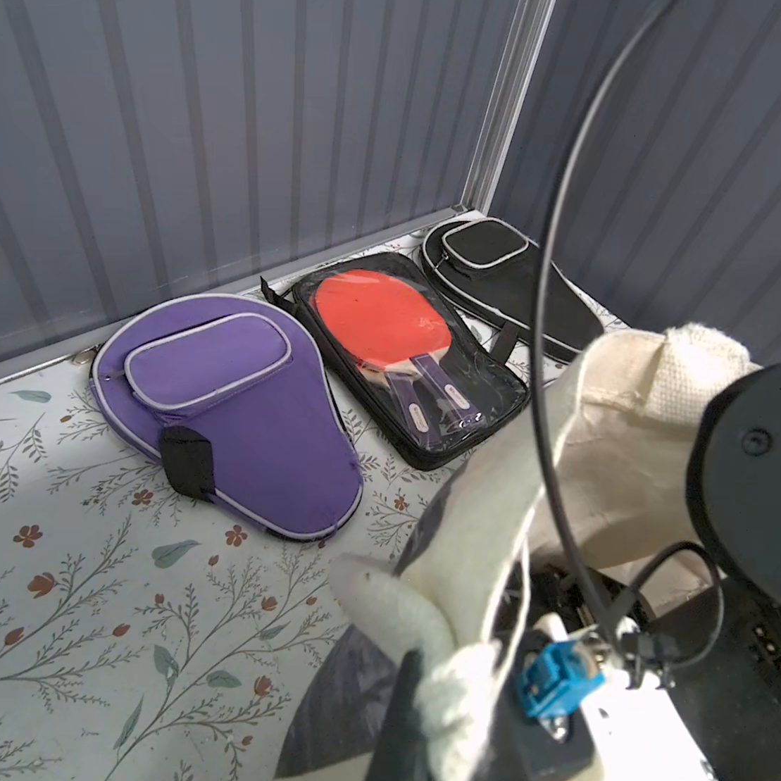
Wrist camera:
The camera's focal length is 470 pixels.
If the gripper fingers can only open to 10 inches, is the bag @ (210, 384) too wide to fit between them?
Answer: no
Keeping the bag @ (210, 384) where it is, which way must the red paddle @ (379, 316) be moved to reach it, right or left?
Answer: left
